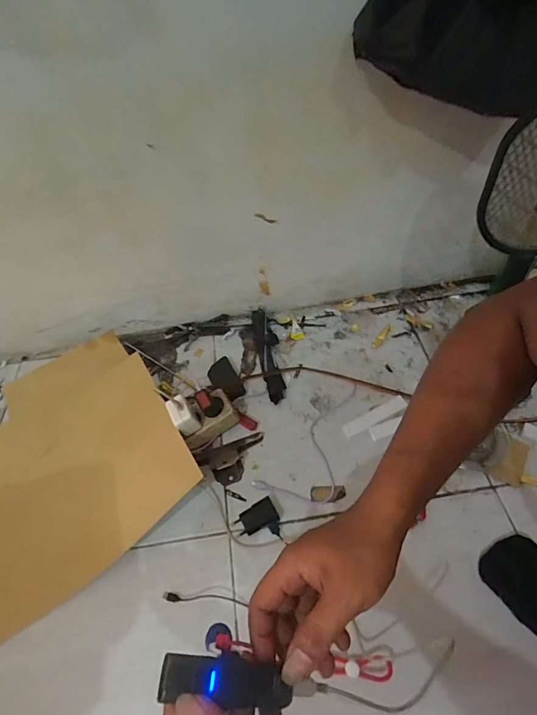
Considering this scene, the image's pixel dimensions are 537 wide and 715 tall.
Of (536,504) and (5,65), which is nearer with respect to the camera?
(5,65)

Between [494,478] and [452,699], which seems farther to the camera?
[494,478]

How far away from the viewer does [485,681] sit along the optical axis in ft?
1.508

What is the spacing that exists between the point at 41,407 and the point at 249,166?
539 mm

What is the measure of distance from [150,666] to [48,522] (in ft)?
0.828

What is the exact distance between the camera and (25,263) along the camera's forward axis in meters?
0.703

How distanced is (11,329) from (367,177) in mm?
710

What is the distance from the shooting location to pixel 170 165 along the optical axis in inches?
23.13

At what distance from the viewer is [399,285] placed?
0.872 meters

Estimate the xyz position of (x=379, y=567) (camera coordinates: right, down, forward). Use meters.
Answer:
(0.077, 0.145, 0.279)

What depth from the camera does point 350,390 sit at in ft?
2.359

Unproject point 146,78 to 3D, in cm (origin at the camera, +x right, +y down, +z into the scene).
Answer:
(-14.9, -34.1, 49.5)

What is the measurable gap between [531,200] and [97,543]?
79.5cm

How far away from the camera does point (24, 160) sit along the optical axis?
22.92 inches

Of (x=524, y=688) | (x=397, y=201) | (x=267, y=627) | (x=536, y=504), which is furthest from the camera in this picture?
(x=397, y=201)

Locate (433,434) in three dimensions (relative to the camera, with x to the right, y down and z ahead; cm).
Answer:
(13.2, 6.2, 32.4)

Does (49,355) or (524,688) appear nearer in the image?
(524,688)

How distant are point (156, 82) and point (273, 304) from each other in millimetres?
427

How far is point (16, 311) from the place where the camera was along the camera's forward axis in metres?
0.759

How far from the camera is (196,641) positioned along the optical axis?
0.511 m

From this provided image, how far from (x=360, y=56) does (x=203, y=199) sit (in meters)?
0.283

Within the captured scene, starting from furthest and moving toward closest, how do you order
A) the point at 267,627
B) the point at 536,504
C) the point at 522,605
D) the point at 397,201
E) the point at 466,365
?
the point at 397,201 → the point at 536,504 → the point at 522,605 → the point at 466,365 → the point at 267,627

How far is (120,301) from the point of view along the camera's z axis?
780mm
